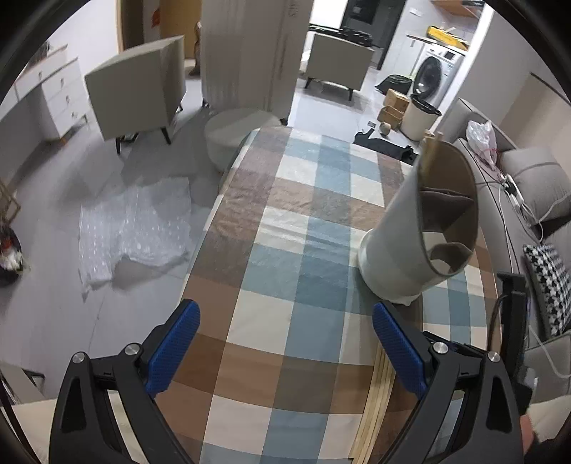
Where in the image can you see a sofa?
[535,186]

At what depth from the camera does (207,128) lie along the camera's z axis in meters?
0.645

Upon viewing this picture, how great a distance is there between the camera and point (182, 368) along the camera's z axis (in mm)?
187

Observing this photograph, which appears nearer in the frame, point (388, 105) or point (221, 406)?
point (221, 406)

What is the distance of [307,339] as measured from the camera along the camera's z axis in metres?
0.225

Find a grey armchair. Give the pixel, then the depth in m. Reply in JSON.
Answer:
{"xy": [139, 89], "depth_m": 0.539}

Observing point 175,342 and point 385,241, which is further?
point 385,241

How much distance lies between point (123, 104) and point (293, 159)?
0.799 meters

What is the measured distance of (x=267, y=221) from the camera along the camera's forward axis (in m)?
0.292

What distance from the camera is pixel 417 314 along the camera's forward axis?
25.7 cm

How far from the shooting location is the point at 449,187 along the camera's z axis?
0.179 metres

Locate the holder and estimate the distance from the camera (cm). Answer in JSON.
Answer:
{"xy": [410, 228], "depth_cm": 17.0}

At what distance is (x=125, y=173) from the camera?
71.9 centimetres

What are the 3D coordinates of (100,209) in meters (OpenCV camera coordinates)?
(-0.703, -0.131, 0.610)

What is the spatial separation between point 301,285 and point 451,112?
1222 mm

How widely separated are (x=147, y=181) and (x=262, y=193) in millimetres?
665

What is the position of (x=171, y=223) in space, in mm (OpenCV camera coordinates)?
(-361, -64, 633)

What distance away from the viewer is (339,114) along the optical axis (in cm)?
120.5

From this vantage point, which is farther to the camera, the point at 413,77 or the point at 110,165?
the point at 413,77

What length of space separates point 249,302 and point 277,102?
2.938 feet
